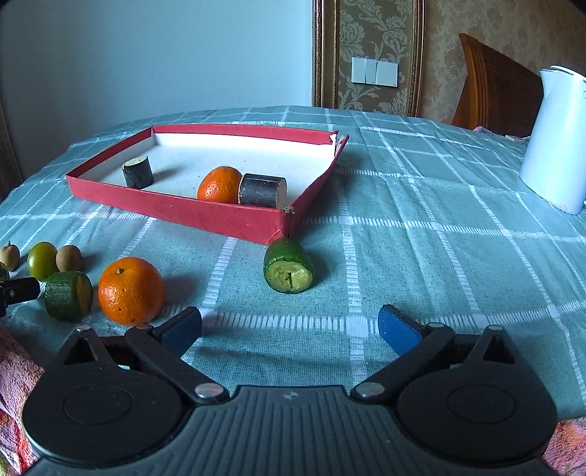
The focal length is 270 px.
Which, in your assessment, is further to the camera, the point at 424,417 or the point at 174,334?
the point at 174,334

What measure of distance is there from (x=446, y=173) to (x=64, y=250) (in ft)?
1.46

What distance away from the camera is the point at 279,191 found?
225 mm

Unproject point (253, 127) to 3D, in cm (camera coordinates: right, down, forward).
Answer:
(-5.0, -15.9, 34.8)

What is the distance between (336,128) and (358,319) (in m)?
0.39

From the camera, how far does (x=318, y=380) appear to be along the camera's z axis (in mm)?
125

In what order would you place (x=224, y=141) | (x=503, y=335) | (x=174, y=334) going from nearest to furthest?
(x=503, y=335)
(x=174, y=334)
(x=224, y=141)

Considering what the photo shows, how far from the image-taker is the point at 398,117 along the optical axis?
0.57 meters

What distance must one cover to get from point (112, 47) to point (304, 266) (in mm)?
990

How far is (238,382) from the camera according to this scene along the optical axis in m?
0.12

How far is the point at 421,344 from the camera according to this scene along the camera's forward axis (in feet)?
0.25

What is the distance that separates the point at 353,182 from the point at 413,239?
0.341 ft

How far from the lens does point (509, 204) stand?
270 millimetres

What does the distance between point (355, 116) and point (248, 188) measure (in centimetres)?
43.6

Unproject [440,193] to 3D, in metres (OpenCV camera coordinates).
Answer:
(0.174, -0.059, 0.280)

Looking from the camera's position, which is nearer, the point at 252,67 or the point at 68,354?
the point at 68,354

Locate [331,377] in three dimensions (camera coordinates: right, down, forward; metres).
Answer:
(0.021, 0.068, 0.126)

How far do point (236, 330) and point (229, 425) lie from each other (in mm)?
108

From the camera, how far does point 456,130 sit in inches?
21.67

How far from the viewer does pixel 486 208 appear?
0.26 meters

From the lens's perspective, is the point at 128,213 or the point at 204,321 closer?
the point at 204,321

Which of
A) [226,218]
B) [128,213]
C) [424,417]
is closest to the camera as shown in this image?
[424,417]

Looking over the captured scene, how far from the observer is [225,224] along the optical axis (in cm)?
20.7
